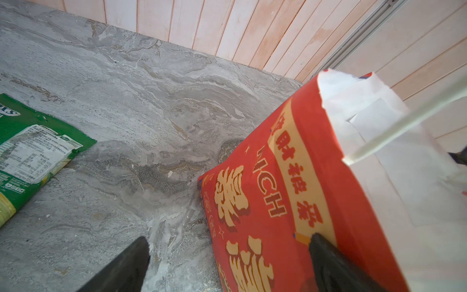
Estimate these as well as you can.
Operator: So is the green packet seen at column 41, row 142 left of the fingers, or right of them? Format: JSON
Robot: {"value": "left"}
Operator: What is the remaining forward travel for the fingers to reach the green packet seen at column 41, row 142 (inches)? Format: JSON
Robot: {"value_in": 5.7}
